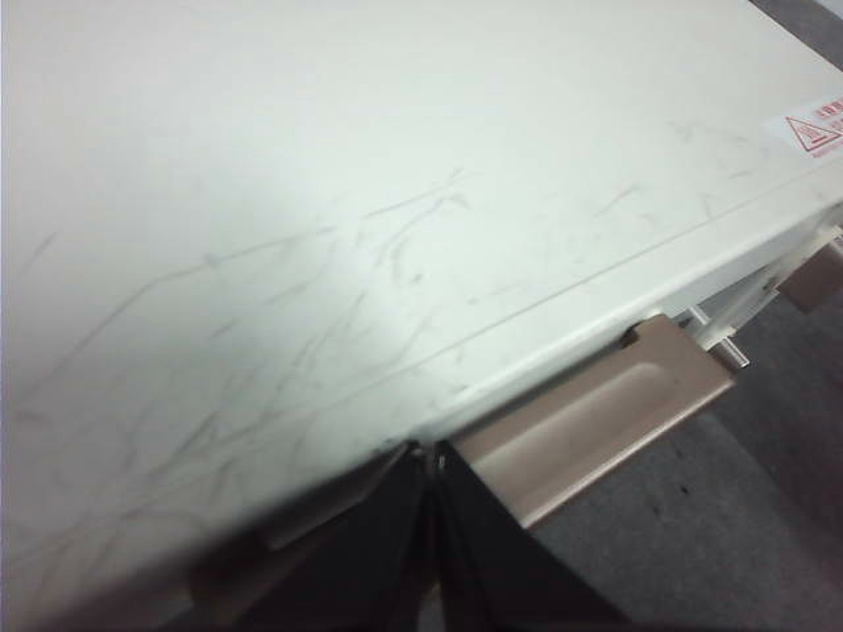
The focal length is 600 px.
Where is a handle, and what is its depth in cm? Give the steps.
Pixel: (592, 421)
Edges: (570, 378), (625, 460)
Size in pixels = √((625 - 570)² + (460 - 378)²) = 99 px
Actual size ≈ 2.4 cm
Depth = focal length · actual size / size in pixels = 600 · 2.4 / 99 = 14.5 cm
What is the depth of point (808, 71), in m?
0.24
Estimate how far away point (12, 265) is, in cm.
12.9
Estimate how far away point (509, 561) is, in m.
0.08
